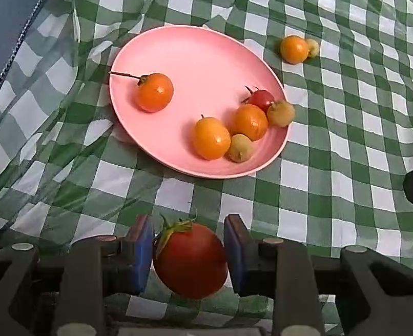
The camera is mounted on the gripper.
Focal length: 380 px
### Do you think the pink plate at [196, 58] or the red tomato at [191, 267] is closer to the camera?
the red tomato

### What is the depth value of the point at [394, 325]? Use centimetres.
around 6.2 cm

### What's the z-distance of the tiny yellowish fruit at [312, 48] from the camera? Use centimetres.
around 50.3 cm

